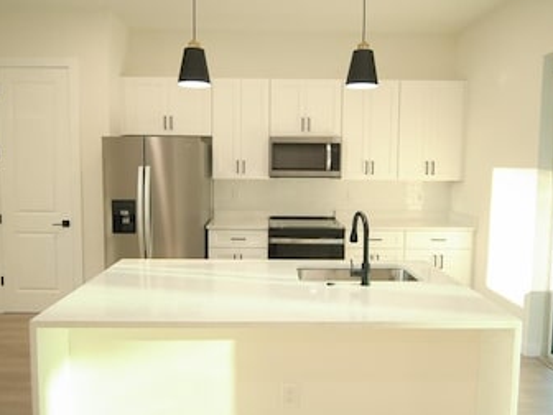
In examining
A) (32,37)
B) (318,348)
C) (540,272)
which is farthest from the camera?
(32,37)

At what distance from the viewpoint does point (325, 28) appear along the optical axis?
14.9 ft

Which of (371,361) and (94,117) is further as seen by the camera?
(94,117)

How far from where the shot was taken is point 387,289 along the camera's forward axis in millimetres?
2100

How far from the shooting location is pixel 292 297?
197cm

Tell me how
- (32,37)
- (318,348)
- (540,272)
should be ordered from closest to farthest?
(318,348)
(540,272)
(32,37)

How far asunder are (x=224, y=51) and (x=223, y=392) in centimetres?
360

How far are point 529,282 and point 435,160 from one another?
1.60 metres

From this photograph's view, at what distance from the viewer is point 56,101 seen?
4.18m

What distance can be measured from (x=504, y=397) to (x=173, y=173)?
3.03 m

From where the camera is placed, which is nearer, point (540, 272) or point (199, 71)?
point (199, 71)

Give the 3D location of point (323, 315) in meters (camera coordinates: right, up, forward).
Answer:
(0.18, -0.41, 1.75)

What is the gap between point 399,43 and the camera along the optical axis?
4747mm

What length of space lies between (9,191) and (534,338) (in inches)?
182

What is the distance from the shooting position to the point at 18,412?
8.81ft

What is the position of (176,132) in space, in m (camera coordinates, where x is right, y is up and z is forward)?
(-0.98, 0.74, 4.50)

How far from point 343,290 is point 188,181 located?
2.35 meters

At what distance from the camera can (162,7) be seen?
3.99 metres

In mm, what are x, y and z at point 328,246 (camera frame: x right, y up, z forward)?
(482, -354, 4230)

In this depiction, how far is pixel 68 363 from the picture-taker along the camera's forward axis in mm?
2048

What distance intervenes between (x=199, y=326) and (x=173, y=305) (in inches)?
8.8

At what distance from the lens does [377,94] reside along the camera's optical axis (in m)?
4.50
